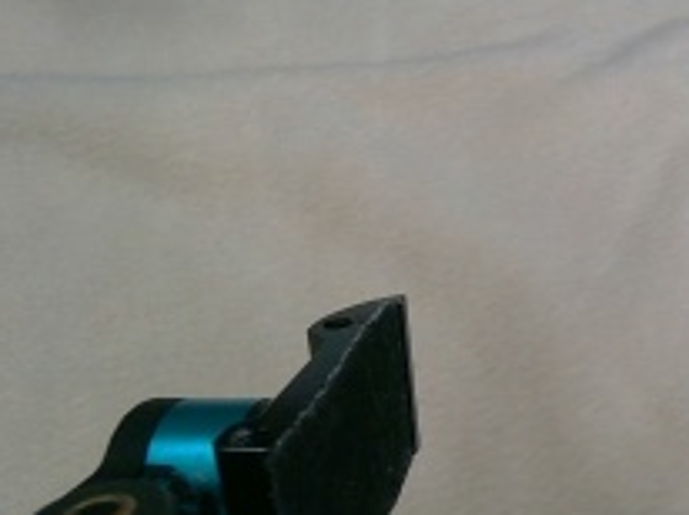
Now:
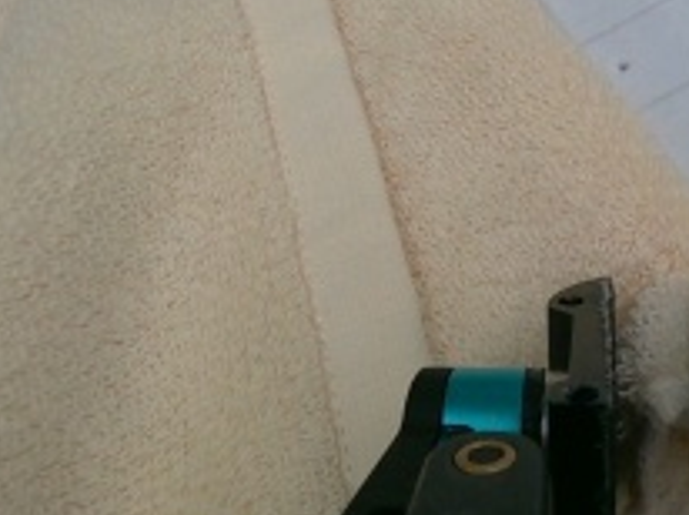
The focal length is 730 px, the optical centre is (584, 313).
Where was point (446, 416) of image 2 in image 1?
on the gripper
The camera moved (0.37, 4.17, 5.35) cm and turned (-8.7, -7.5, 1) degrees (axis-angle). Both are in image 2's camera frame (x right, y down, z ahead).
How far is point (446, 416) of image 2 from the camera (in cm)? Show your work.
Same point in image 1: it moves with the camera, so can't triangulate
Depth ~ 8.0 cm
